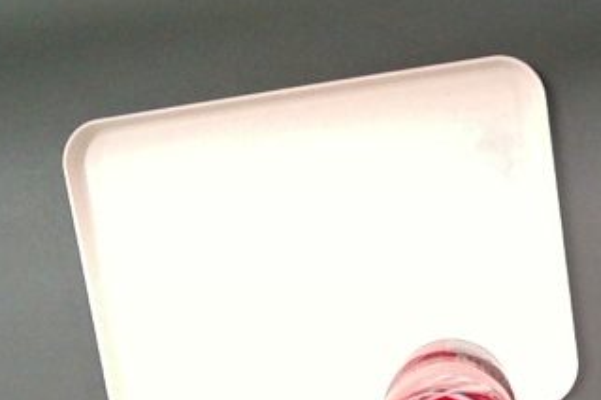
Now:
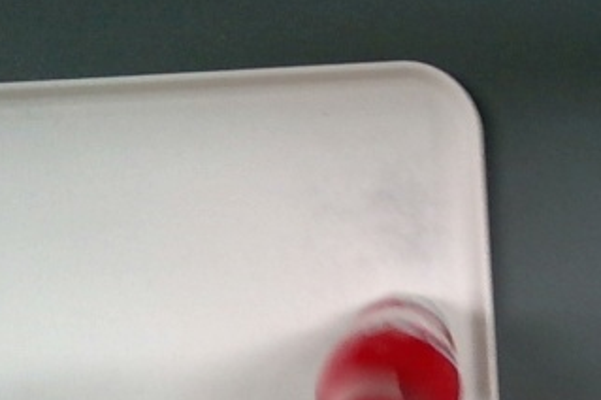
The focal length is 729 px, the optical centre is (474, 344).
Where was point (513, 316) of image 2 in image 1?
[575, 216]
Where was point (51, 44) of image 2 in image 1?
[286, 67]
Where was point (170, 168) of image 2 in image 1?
[355, 136]
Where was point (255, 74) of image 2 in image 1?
[405, 74]
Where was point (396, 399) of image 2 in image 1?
moved
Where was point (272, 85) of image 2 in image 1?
[415, 80]
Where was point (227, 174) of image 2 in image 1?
[389, 137]
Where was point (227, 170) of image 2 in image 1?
[389, 135]
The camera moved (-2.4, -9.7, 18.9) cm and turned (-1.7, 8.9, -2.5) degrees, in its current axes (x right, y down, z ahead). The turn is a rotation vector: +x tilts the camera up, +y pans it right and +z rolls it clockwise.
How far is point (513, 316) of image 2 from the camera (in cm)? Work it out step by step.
Same point in image 1: (575, 216)
Lens distortion: small
Corrected for the turn = (575, 216) rotated by (1.7, -8.9, 2.5) degrees = (467, 197)
Shift in y = 197 - 316 = -119 px
Pixels from centre = 197 - 344 = -147 px
Depth = (focal length * move down - pixels from centre * move ahead) / shift = (729 * (-9.7) - (-147) * 18.9) / (-119) = (-7071.3 - (-2778.3)) / (-119) = -4293 / (-119) = 36.1 cm
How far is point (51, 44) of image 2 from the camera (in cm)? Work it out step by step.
Same point in image 1: (286, 67)
Lens distortion: small
Corrected for the turn = (286, 67) rotated by (1.7, -8.9, 2.5) degrees = (170, 15)
Shift in x = 170 - 51 = 119 px
Pixels from centre = 170 - 474 = -304 px
Depth = (focal length * move right - pixels from centre * move ahead) / shift = (729 * (-2.4) - (-304) * 18.9) / 119 = (-1749.6 - (-5745.6)) / 119 = 3996 / 119 = 33.6 cm
